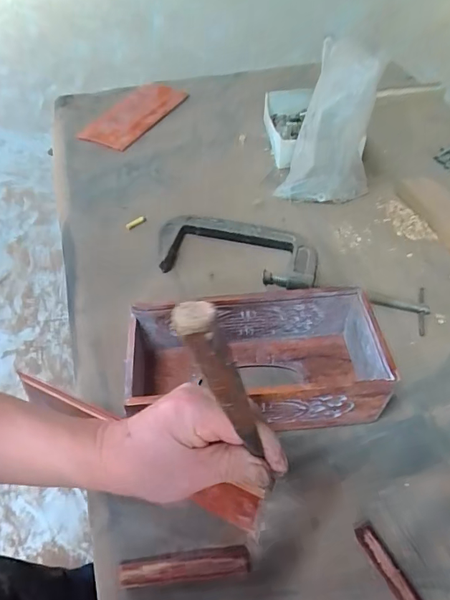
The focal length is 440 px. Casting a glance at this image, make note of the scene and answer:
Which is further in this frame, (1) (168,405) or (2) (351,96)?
(2) (351,96)

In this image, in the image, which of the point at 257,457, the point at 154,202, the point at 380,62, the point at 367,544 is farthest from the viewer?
the point at 154,202

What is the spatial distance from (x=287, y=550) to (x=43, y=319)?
1.365 metres

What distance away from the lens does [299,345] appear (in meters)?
0.546

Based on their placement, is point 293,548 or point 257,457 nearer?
point 257,457

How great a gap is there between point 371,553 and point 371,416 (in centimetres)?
12.9

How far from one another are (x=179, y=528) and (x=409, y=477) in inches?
9.51

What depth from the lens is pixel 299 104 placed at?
2.981 ft

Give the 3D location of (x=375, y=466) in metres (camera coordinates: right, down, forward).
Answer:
(0.159, 0.176, 0.463)

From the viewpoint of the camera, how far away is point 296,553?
0.409m

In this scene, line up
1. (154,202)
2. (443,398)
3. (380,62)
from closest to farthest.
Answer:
1. (443,398)
2. (380,62)
3. (154,202)

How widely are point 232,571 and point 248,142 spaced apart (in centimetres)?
73.3

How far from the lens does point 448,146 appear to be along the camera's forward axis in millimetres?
841

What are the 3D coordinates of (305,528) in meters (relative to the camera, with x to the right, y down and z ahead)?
(0.078, 0.222, 0.424)

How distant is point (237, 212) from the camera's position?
73.1 cm

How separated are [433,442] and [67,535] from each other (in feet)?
3.351

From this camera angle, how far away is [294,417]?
1.502ft

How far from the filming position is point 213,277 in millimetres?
613

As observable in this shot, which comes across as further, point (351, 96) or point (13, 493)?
point (13, 493)

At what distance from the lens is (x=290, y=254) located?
25.42 inches

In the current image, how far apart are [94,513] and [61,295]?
1.320 m

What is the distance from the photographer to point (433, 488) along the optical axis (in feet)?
1.476

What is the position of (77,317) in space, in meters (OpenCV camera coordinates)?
(-0.200, 0.024, 0.592)
